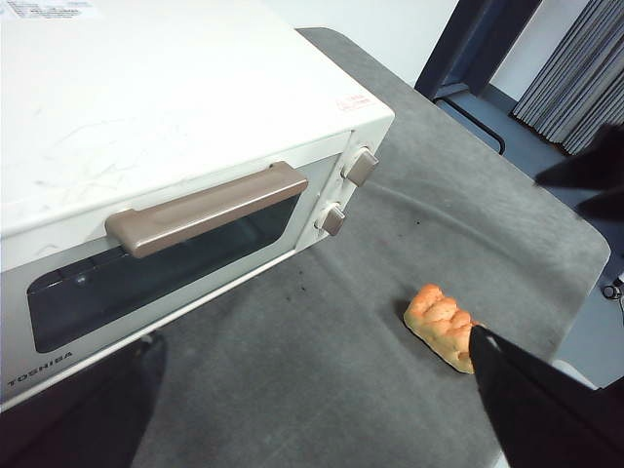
**Question:** Looking at this photo, would you say the bread located at 444,325 is nearer to the camera than the handle located at 207,207? (Y/N)
**Answer:** N

**Question:** Give me the range from the camera to the spot at pixel 58,420. I need it in m. Use a full sentence.
**Answer:** The range from the camera to the spot at pixel 58,420 is 0.080 m.

**Question:** The spot at pixel 380,390 vs the spot at pixel 445,140, which is nearer the lens? Use a full sentence.
**Answer:** Of the spot at pixel 380,390 and the spot at pixel 445,140, the one in front from the camera's view is the spot at pixel 380,390.

**Question:** How much distance lies between the handle located at 207,207 and the spot at pixel 58,420, point to point? I need it in m. Use a full sentence.
**Answer:** distance from the handle located at 207,207 to the spot at pixel 58,420 is roughly 0.192 m

